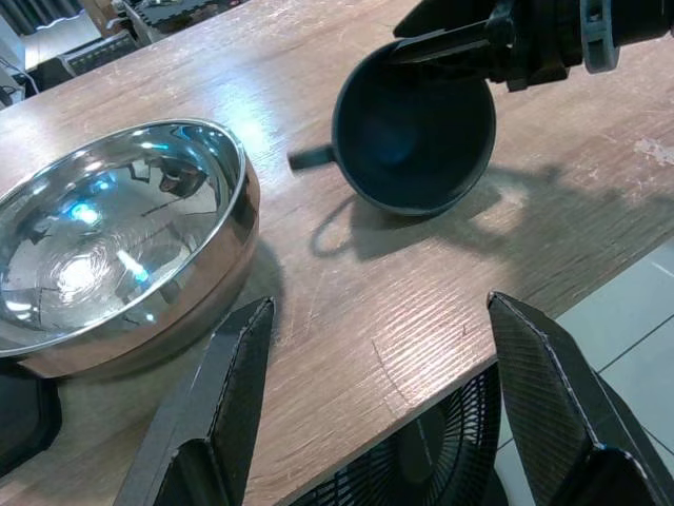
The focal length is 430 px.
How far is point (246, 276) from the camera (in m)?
0.259
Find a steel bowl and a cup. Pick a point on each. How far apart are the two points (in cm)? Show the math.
Steel bowl: at (127, 239), depth ≈ 27.0 cm
Cup: at (415, 129), depth ≈ 27.1 cm
Offset in the image plane ≈ 19.3 cm
Depth offset = 27.1 - 27.0 = 0.1 cm
Straight-line distance = √(offset in the image plane² + depth offset²) = √(19.3² + 0.1²) = 19.3 cm
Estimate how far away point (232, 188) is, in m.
0.253
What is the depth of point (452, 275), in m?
0.242
